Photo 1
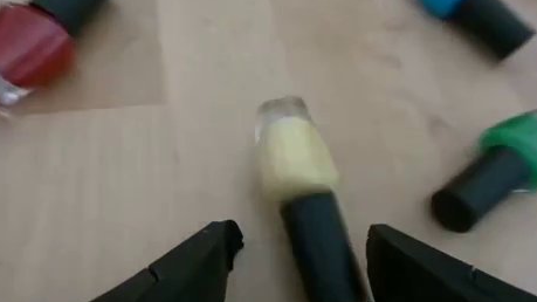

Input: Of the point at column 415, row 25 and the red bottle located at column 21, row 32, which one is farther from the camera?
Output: My answer is the point at column 415, row 25.
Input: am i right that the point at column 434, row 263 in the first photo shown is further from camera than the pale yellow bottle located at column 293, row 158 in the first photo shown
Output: Nope.
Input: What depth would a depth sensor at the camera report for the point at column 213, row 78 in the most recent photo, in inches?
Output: The point at column 213, row 78 in the most recent photo sits about 5.4 in away.
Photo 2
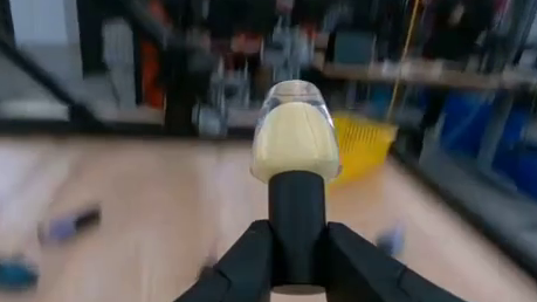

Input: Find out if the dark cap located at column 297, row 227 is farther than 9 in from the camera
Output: Nope.
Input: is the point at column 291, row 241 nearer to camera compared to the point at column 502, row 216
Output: Yep.
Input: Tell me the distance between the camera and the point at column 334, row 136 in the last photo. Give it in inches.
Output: 4.8 in from the camera.
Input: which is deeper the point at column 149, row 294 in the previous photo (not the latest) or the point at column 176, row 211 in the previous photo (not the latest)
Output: The point at column 176, row 211 in the previous photo (not the latest).
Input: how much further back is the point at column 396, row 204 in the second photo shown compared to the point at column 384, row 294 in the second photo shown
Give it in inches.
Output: by 18.2 in
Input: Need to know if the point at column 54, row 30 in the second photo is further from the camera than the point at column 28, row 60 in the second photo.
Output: Yep.
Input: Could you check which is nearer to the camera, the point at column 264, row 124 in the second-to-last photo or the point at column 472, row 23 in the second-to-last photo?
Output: The point at column 264, row 124 in the second-to-last photo is closer.
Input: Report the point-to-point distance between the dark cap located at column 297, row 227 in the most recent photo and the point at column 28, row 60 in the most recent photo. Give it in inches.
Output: Approximately 24.3 in.
